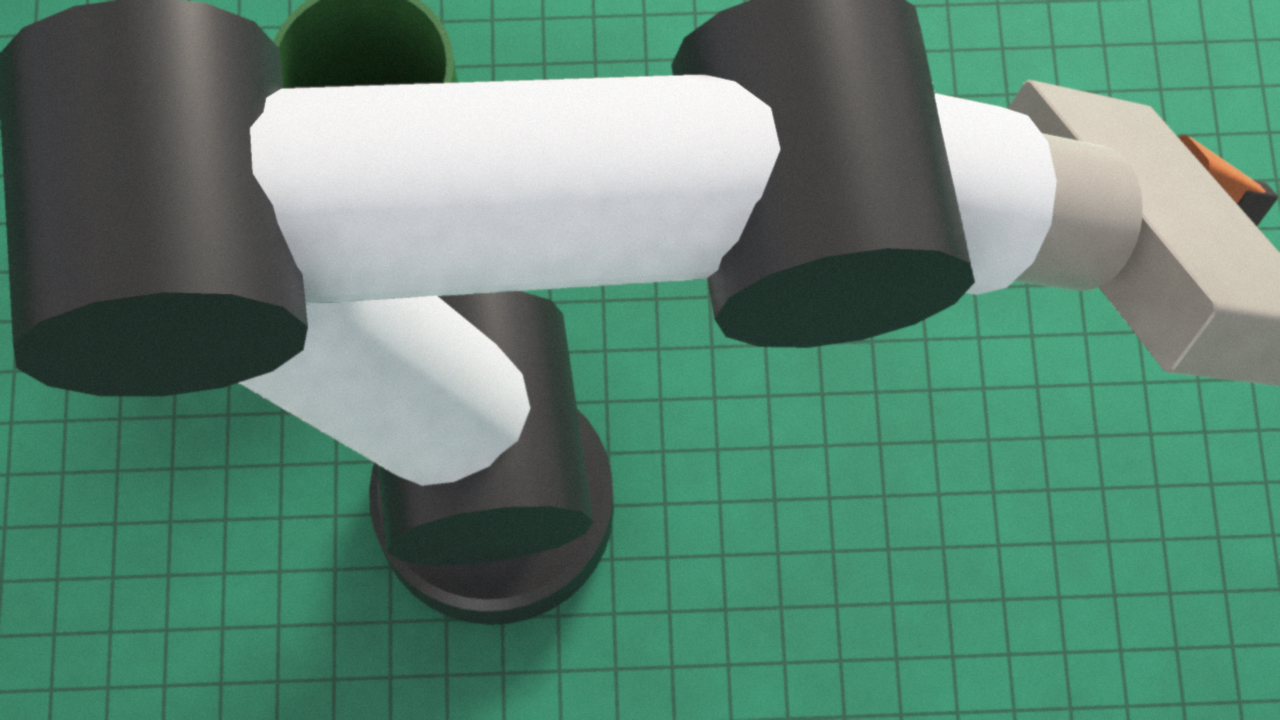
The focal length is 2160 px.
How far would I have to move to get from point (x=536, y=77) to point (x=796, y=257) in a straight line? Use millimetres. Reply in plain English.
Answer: Close to 425 mm.
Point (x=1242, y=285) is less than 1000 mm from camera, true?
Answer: Yes.
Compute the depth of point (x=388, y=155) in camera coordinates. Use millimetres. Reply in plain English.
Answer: 592 mm.
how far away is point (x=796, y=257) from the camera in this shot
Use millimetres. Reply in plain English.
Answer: 615 mm or so.
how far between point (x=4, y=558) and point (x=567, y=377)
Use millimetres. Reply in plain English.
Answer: About 282 mm apart.
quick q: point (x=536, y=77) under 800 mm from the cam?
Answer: No.
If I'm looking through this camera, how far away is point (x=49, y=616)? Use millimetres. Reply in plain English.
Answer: It's 932 mm away.
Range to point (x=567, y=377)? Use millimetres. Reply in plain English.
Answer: Point (x=567, y=377) sits about 834 mm away.
